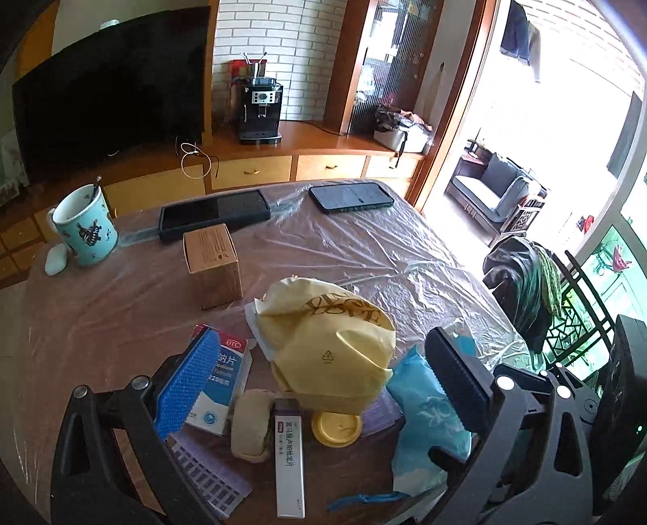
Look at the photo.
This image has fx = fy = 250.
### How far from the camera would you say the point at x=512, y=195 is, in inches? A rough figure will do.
~61 inches.

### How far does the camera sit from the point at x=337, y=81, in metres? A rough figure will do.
~1.35 metres.

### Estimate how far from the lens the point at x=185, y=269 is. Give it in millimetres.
~261 millimetres.

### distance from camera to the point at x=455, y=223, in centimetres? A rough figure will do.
~187 centimetres.

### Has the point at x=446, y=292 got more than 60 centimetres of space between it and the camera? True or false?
False.

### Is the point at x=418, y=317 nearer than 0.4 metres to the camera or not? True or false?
True.

